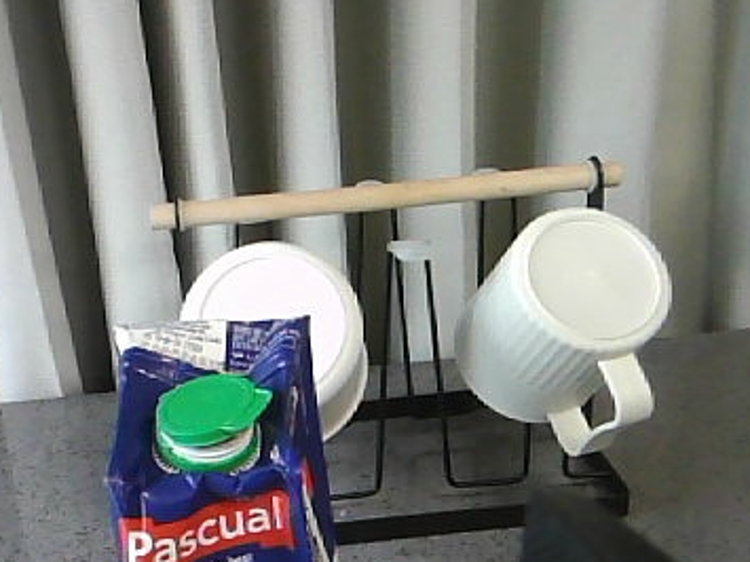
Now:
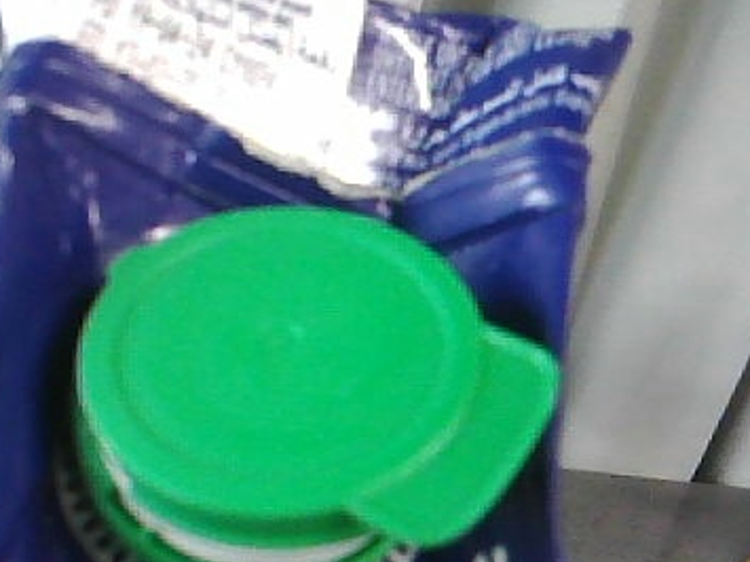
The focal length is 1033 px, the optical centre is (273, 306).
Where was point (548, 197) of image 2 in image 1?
moved
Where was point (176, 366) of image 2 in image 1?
moved
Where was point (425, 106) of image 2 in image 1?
moved
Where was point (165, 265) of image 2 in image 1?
moved
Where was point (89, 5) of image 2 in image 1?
moved
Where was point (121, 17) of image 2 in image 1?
moved
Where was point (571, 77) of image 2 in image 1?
moved
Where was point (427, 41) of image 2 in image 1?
moved
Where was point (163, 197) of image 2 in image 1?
moved
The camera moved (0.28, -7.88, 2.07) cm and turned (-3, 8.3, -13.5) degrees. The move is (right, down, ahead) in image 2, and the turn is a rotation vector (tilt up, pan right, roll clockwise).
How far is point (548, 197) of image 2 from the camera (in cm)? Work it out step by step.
In image 1: it moved, so can't triangulate
Depth by eye ≈ 7.8 cm
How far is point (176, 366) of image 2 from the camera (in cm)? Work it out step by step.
In image 1: it moved, so can't triangulate
Depth by eye ≈ 7.2 cm
